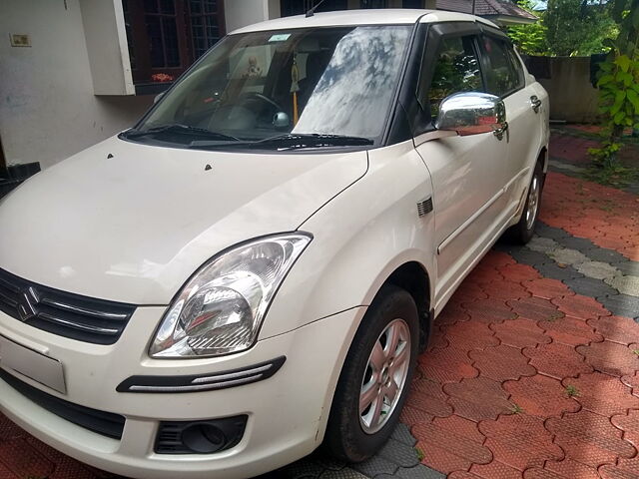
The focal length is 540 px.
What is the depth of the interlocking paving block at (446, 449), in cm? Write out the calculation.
Edge pixels: (416, 445), (492, 459)
Physical size ≈ 31.4 cm
Apparent size = √((492 - 416)² + (459 - 445)²) = 77 px
Distance from the camera = focal length × physical size / apparent size = 540 × 31.4 / 77 = 220.2 cm
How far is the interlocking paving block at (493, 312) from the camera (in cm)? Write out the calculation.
Edge pixels: (467, 312), (515, 313)
Physical size ≈ 29.8 cm
Apparent size = √((515 - 467)² + (313 - 312)²) = 48 px
Distance from the camera = focal length × physical size / apparent size = 540 × 29.8 / 48 = 335.2 cm
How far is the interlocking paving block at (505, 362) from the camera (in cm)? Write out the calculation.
Edge pixels: (472, 366), (529, 359)
Physical size ≈ 29.6 cm
Apparent size = √((529 - 472)² + (366 - 359)²) = 57 px
Distance from the camera = focal length × physical size / apparent size = 540 × 29.6 / 57 = 280.4 cm
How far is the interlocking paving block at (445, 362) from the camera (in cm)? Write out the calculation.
Edge pixels: (419, 365), (478, 373)
Physical size ≈ 31.0 cm
Apparent size = √((478 - 419)² + (373 - 365)²) = 60 px
Distance from the camera = focal length × physical size / apparent size = 540 × 31.0 / 60 = 279.0 cm
